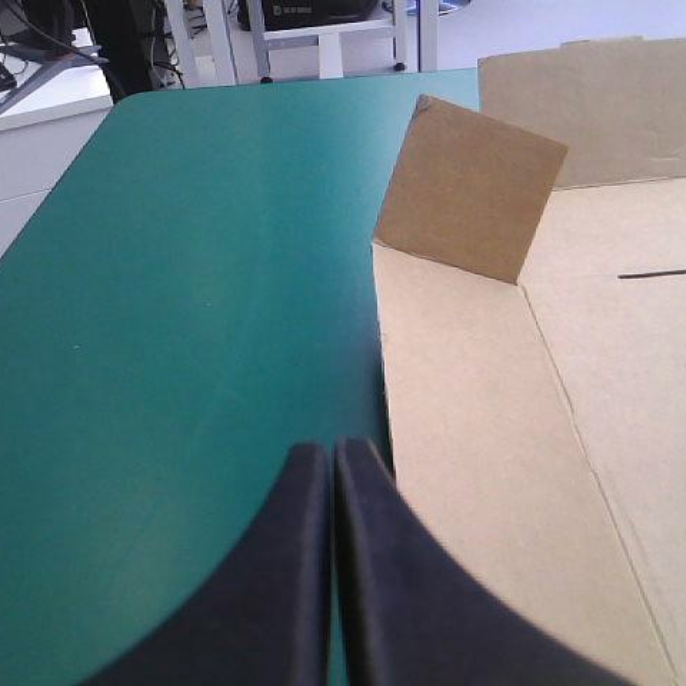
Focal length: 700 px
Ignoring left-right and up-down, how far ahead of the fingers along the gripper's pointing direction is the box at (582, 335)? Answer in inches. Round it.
roughly 10 in
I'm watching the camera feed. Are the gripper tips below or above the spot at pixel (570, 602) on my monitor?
above
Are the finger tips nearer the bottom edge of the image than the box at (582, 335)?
yes
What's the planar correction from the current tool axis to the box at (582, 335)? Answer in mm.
140 mm right, 77 mm down
